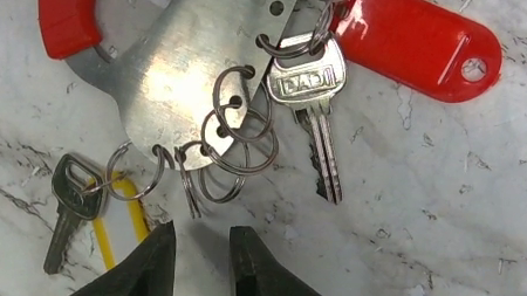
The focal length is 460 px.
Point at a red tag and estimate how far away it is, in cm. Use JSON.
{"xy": [396, 34], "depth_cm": 12.8}
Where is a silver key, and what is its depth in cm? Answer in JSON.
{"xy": [305, 88], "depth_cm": 13.9}
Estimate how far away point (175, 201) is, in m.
0.162
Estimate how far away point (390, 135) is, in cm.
13.6
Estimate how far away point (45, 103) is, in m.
0.169
